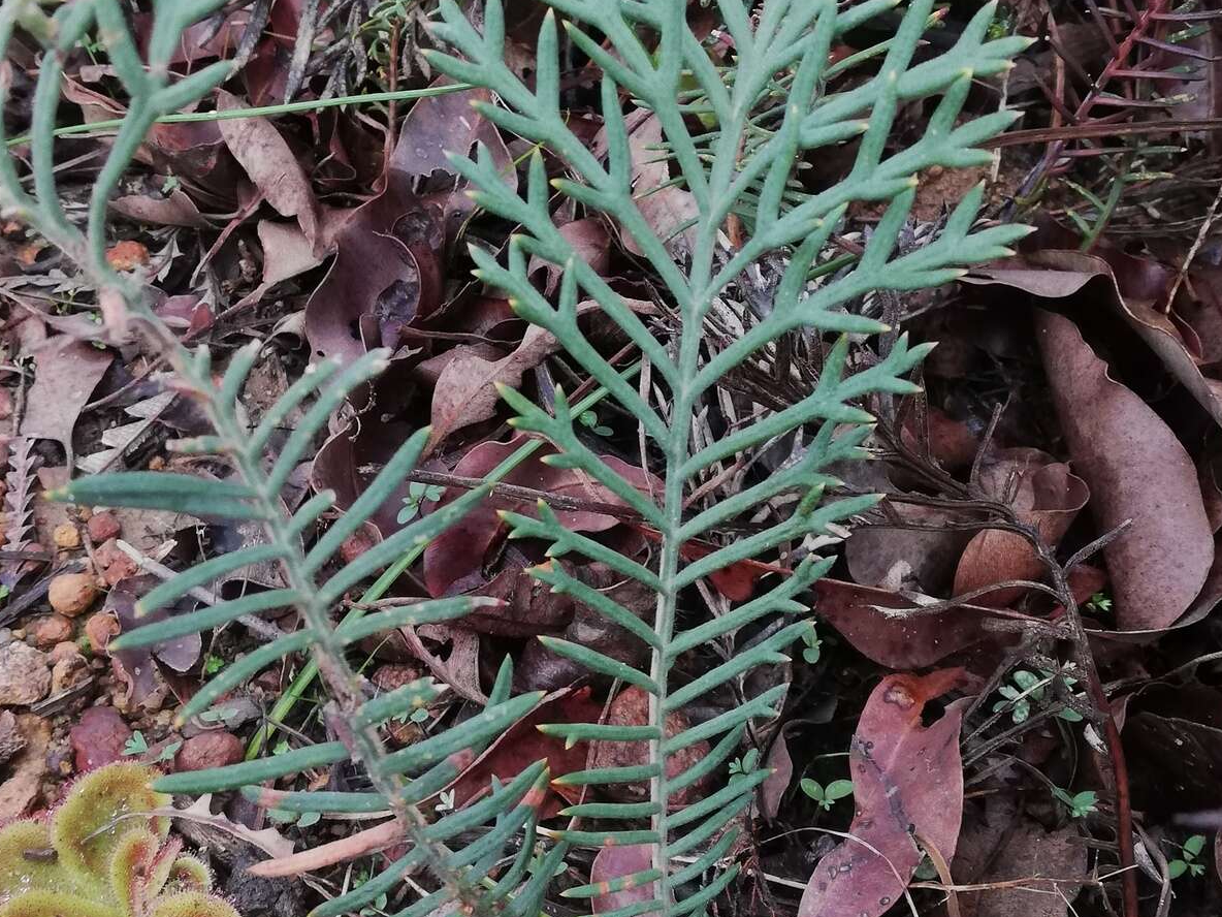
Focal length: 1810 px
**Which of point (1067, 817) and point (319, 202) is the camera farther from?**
Point (319, 202).

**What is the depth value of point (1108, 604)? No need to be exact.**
32cm.

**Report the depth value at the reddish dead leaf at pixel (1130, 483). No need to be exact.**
32cm.

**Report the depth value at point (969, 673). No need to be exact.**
32cm.

